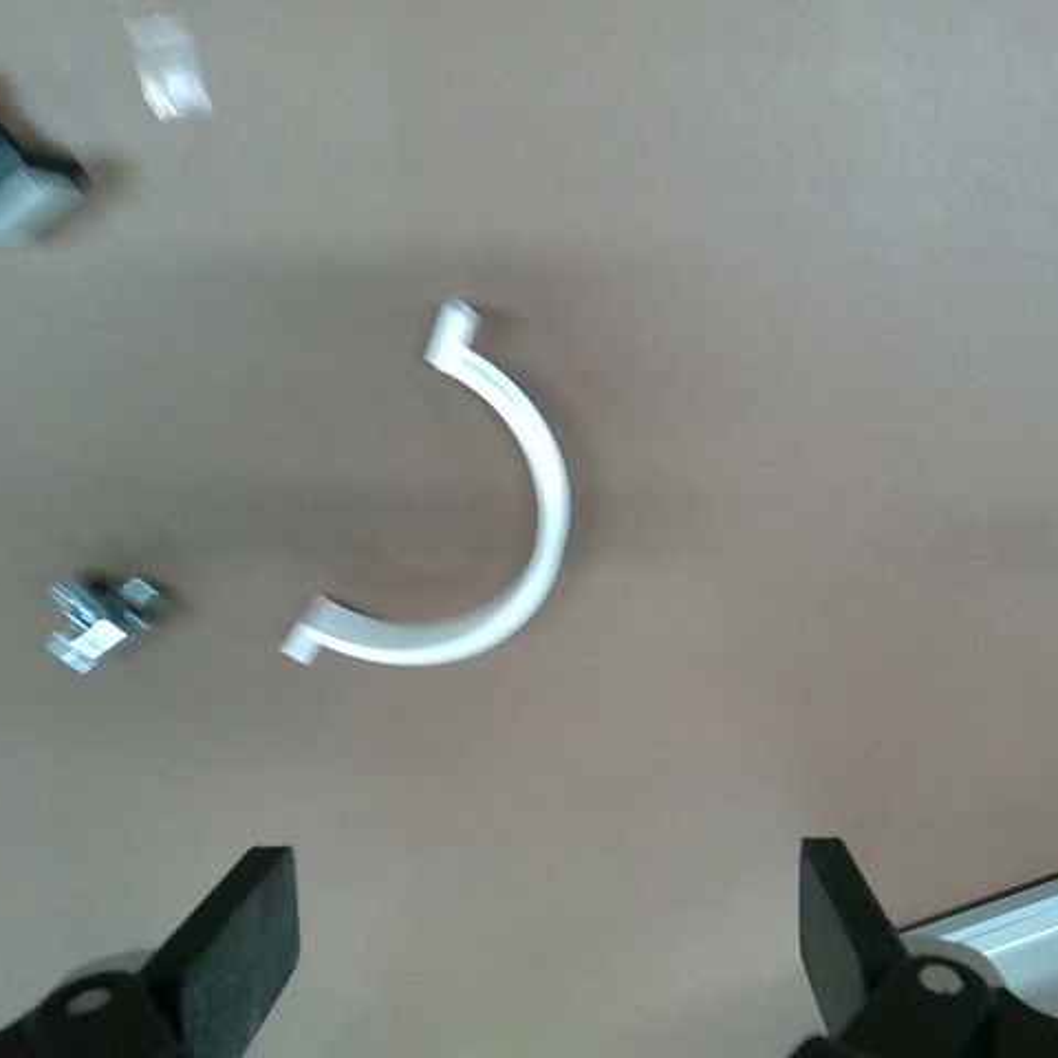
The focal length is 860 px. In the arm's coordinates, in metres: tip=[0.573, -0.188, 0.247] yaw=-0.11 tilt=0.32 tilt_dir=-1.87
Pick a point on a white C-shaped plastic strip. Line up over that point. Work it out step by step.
White C-shaped plastic strip: at (331, 627)
Spot straight below the gripper: (615, 455)
Error right in the picture ≈ -0.143 m
Error up in the picture ≈ -0.085 m
Picture right, in the arm's axes = (cos(yaw), sin(yaw)) = (cos(-0.11), sin(-0.11)) = (0.994, -0.110)
Picture up, in the arm's axes = (-sin(yaw), cos(yaw)) = (0.110, 0.994)
Move = error right × picture right + error up × picture up = -0.143 × (0.994, -0.110) + (-0.085) × (0.110, 0.994) = (-0.151, -0.069) m
Goal = tip + move = (0.573, -0.188) + (-0.151, -0.069) = (0.422, -0.257) m
Length of the move = √((-0.151)² + (-0.069)²) = 0.166 m
Lined up before moving (within 0.02 m)? 0.166 ≥ 0.02, so no
